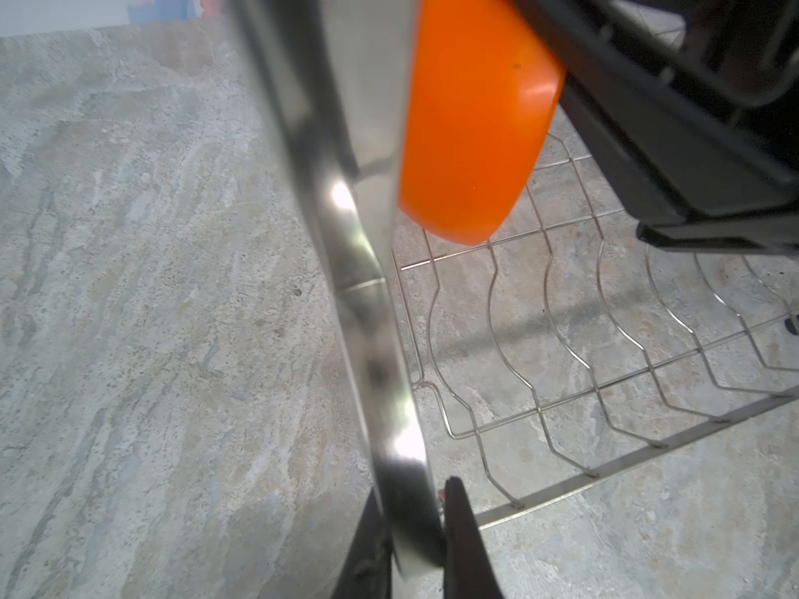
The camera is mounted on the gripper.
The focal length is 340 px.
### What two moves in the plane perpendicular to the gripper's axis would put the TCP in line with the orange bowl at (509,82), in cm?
2.5 right and 9.7 up

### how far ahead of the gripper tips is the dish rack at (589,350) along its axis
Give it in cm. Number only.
13.2

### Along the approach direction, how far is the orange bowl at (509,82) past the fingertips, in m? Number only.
0.037

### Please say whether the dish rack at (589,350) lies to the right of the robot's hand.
yes

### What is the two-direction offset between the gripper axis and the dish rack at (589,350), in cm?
12.4 right and 4.1 down

